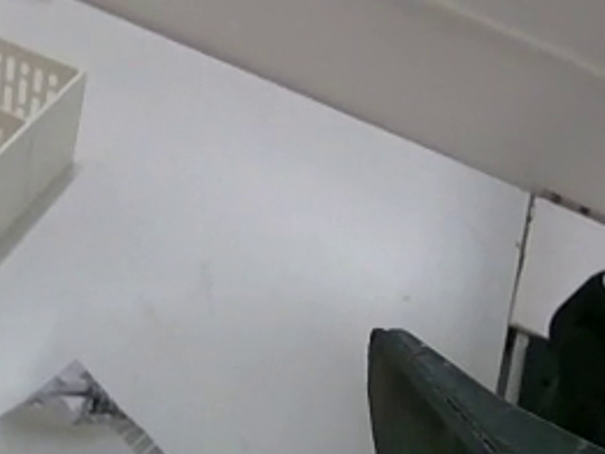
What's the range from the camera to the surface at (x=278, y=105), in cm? 88.6 cm or so.
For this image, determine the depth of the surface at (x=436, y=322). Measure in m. Looks like 0.724 m.
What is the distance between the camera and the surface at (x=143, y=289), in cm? I'd estimate 65.5 cm.
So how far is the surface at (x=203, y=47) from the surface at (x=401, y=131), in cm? They're about 21.5 cm apart.
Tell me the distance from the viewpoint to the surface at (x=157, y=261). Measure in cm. 68.0 cm, roughly.
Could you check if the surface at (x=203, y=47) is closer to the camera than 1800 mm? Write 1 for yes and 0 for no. 1
